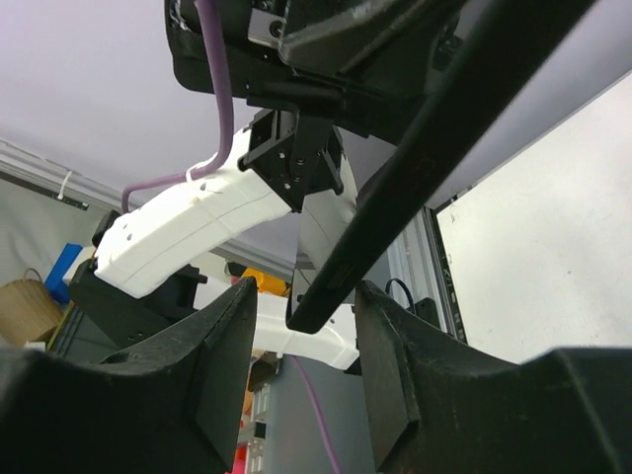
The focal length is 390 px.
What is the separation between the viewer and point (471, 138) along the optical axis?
0.068 metres

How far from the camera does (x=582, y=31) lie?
0.467 meters

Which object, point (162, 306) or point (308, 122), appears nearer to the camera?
point (308, 122)

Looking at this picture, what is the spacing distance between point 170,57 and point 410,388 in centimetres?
53.1

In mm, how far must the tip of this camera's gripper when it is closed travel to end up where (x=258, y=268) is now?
673

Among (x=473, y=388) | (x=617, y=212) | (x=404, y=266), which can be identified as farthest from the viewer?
(x=404, y=266)

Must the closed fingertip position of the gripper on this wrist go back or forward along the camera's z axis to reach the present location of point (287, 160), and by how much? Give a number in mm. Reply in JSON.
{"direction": "forward", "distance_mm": 108}

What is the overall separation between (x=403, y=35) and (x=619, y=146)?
46.3 cm

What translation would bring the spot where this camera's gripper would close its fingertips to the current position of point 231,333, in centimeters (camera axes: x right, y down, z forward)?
(-1.7, 0.5, -5.5)

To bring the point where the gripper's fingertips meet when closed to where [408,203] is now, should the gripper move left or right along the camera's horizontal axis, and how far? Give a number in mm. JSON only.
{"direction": "right", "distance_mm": 23}

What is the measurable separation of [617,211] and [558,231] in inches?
2.44

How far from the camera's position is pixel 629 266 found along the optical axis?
38.1 centimetres

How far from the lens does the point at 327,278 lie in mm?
112

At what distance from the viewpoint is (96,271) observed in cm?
33.0

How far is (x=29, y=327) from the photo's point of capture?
2.156 meters

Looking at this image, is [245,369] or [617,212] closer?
[245,369]

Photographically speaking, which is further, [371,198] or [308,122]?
[308,122]

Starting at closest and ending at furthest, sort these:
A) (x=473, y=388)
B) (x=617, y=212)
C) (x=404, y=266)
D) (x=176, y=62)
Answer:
(x=473, y=388) → (x=176, y=62) → (x=617, y=212) → (x=404, y=266)

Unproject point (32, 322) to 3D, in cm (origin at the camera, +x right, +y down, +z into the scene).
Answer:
(-159.7, 49.1, 217.7)

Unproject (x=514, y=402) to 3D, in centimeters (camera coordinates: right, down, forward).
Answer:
(2.0, 1.7, 3.9)

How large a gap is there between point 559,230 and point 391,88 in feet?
1.393

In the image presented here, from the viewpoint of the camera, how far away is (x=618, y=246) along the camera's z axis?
1.301 feet

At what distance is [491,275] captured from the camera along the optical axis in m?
0.515

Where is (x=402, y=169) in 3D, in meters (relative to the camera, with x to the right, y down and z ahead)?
(0.017, -0.013, 0.076)

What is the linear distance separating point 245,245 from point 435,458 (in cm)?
73.5

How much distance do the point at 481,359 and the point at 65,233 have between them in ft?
10.425

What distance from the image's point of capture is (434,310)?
0.568 metres
